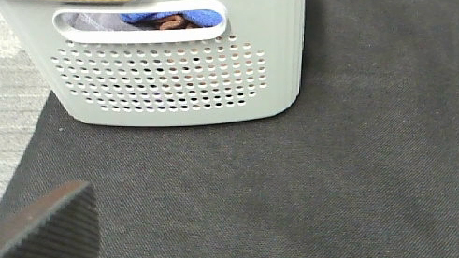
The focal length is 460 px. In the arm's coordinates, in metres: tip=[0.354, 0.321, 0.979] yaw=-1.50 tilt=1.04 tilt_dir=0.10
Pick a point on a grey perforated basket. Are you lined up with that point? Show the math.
Grey perforated basket: at (164, 73)
Going straight down, the gripper lands: below the picture
Error right in the picture ≈ -0.099 m
Error up in the picture ≈ 0.197 m
Picture right, in the arm's axes = (cos(yaw), sin(yaw)) = (cos(-1.50), sin(-1.50)) = (0.071, -0.997)
Picture up, in the arm's axes = (-sin(yaw), cos(yaw)) = (0.997, 0.071)
Move = error right × picture right + error up × picture up = -0.099 × (0.071, -0.997) + 0.197 × (0.997, 0.071) = (0.189, 0.113) m
Goal = tip + move = (0.354, 0.321) + (0.189, 0.113) = (0.543, 0.434) m
Length of the move = √(0.189² + 0.113²) = 0.220 m
Lined up (within 0.02 m)? 0.220 ≥ 0.02, so no
